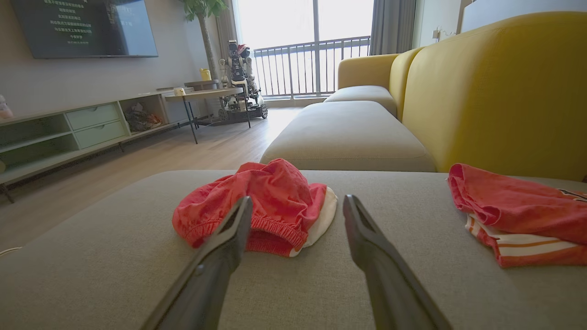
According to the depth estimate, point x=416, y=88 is one hundred fourteen centimetres from the camera.
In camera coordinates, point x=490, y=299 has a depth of twenty-one centimetres.
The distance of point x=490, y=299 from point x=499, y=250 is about six centimetres.
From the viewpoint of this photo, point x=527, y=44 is forty-five centimetres away.
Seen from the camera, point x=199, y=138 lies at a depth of two hundred forty-eight centimetres.
